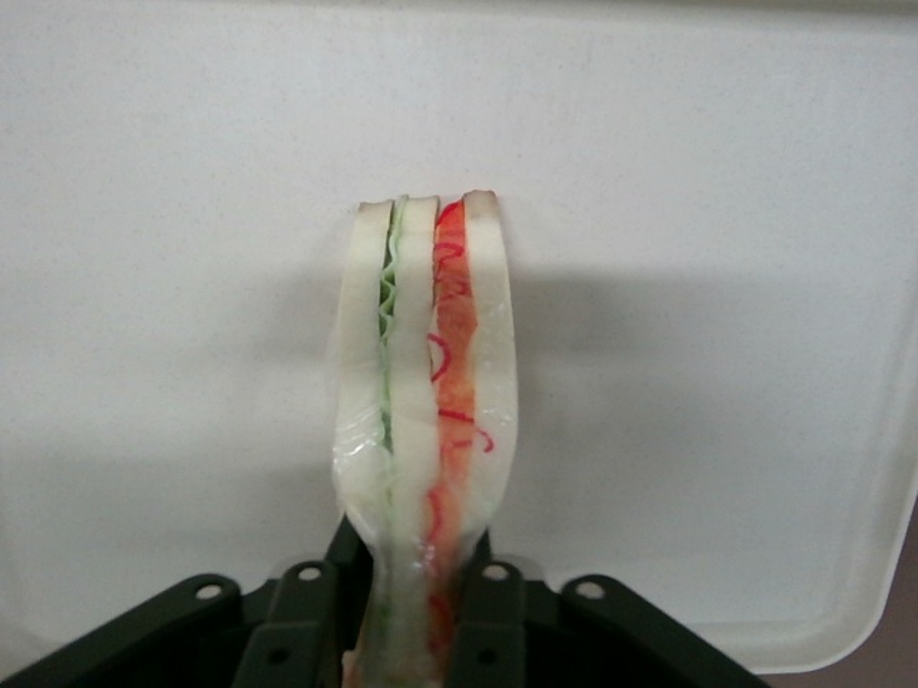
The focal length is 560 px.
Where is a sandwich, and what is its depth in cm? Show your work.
Position in the image: (423, 373)
Edge pixels: (334, 439), (515, 439)
Apparent size = 515 - 334 = 181 px
Physical size ~ 4.6 cm
Depth = focal length * physical size / apparent size = 560 * 4.6 / 181 = 14.2 cm
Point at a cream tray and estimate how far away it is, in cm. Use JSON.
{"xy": [689, 215], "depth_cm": 19.4}
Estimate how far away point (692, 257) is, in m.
0.199
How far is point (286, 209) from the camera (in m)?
0.186
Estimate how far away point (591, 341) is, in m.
0.206
